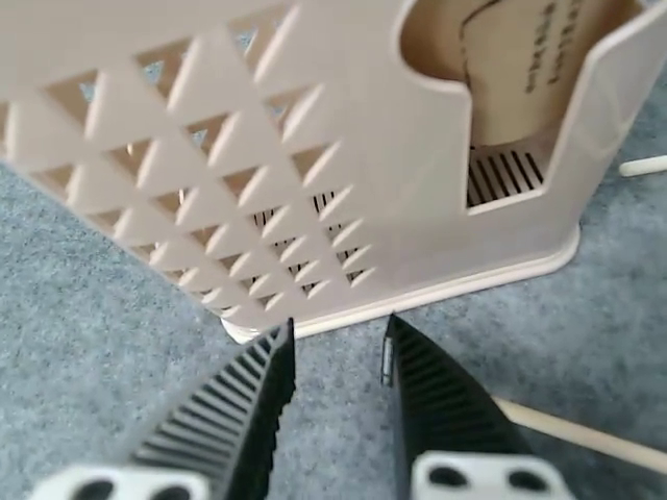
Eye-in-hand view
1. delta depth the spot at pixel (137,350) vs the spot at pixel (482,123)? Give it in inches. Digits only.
3.7
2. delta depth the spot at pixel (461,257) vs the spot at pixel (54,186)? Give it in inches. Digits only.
2.5
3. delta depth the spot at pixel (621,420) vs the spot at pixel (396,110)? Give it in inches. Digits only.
2.3
